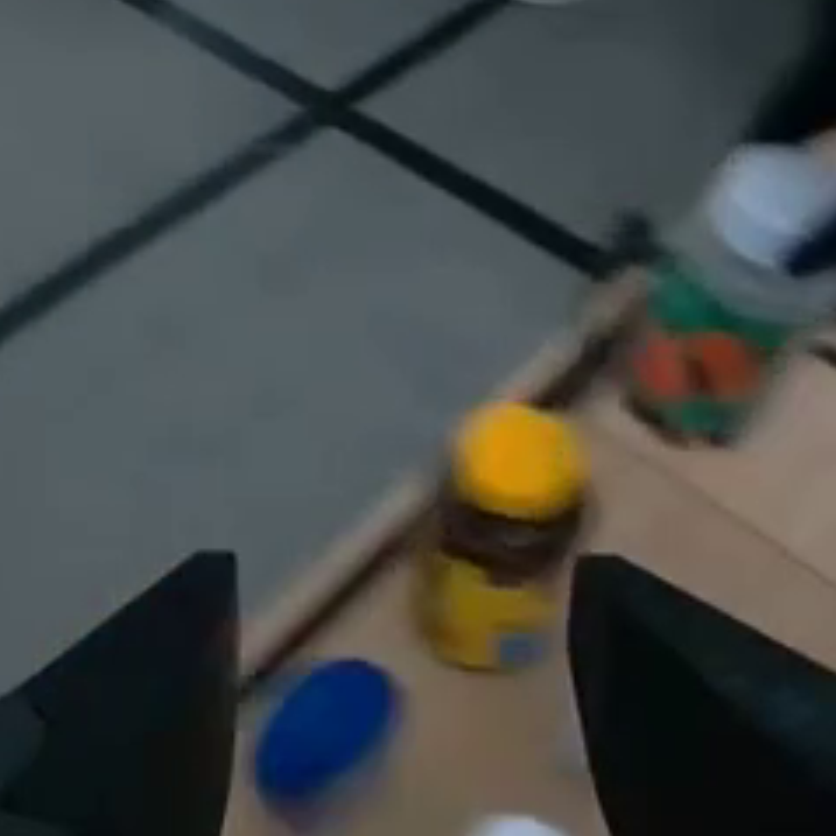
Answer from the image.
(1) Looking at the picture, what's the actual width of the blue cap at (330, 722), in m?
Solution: 0.040m
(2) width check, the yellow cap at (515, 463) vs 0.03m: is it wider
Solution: Yes
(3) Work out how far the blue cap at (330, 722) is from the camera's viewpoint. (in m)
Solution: 0.433m
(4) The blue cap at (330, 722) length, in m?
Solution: 0.064m
